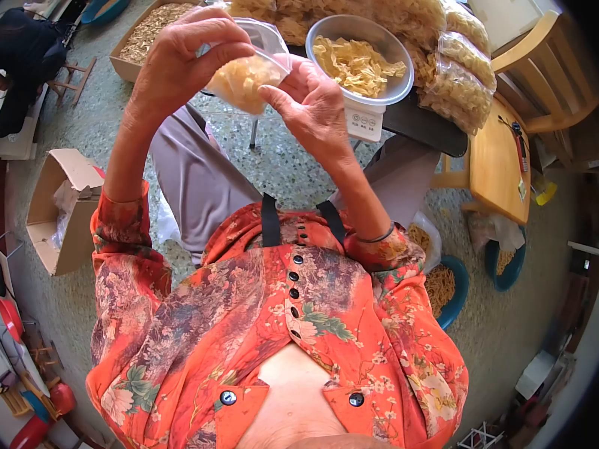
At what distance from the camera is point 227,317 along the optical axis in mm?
219

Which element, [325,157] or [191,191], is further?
[191,191]

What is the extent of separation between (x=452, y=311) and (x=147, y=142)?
133.6 cm

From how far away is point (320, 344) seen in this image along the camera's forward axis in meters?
0.188

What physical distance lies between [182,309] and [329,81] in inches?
11.68

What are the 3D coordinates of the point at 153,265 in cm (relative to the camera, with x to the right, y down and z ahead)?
(-20.0, 5.8, 26.7)

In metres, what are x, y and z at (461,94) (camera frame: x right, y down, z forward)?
(0.306, -0.234, 0.294)

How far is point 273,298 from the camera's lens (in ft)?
0.748

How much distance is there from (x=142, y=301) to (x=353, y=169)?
10.87 inches

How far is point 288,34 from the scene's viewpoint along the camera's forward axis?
0.999ft

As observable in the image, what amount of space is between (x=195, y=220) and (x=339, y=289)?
280 mm

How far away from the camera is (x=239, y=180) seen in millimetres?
463

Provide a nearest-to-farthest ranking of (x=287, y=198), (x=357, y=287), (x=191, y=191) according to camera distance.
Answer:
(x=357, y=287) < (x=191, y=191) < (x=287, y=198)

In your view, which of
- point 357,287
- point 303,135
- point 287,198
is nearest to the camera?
point 303,135

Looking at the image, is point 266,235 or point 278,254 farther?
point 266,235

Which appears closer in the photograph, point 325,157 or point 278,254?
point 325,157

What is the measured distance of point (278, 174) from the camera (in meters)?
0.864

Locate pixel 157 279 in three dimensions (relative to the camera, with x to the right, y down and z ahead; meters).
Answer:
(-0.200, 0.081, 0.277)

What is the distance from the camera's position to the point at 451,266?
946 mm

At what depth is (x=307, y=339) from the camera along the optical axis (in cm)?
19.0

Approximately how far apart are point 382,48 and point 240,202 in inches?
17.63

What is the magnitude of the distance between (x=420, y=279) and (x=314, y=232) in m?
0.191

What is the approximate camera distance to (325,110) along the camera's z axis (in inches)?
8.23
